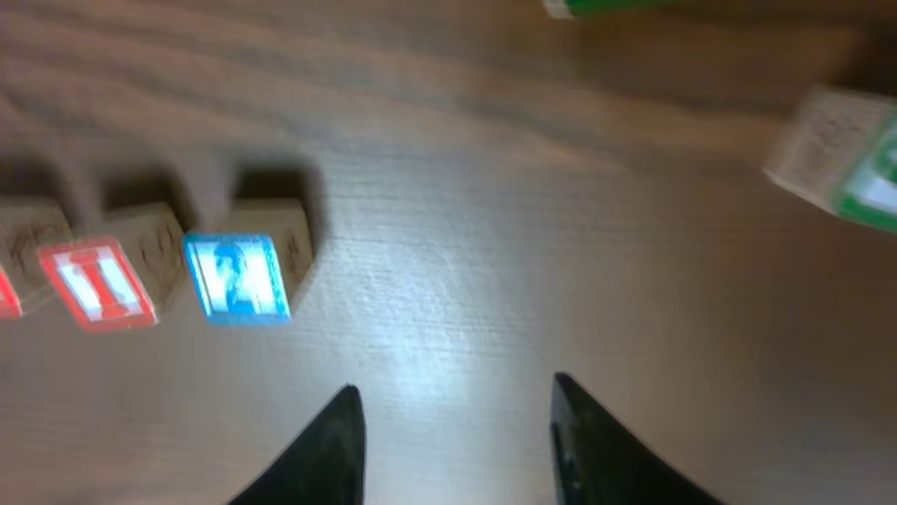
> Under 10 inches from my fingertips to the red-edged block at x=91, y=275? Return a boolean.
true
